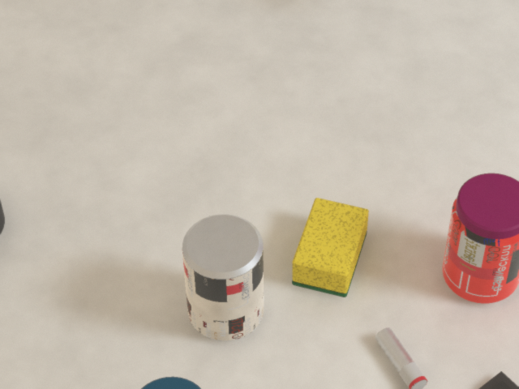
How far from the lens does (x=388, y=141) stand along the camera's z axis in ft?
4.702

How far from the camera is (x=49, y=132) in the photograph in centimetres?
144.6

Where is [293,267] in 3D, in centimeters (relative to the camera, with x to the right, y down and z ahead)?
(3.3, 7.1, 129.0)

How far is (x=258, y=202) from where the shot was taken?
1.381 m

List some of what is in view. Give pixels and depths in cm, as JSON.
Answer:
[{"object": "battery", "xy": [401, 359], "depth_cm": 123.7}, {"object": "sponge", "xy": [330, 247], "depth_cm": 129.4}]

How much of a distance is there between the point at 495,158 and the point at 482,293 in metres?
0.196

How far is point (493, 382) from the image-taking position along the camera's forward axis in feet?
4.019

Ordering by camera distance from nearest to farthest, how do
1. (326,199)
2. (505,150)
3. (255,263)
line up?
1. (255,263)
2. (326,199)
3. (505,150)

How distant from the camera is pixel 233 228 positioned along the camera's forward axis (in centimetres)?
122.0

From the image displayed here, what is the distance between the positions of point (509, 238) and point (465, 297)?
98mm

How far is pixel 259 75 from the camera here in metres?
1.498

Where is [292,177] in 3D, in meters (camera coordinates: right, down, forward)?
(0.035, -0.018, 1.402)

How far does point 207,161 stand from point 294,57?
0.184 metres

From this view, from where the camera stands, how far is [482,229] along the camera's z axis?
121.0cm

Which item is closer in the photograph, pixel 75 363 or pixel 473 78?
pixel 75 363

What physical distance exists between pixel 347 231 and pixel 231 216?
138mm

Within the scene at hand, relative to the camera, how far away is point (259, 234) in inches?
47.96

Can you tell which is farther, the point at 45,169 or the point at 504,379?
the point at 45,169
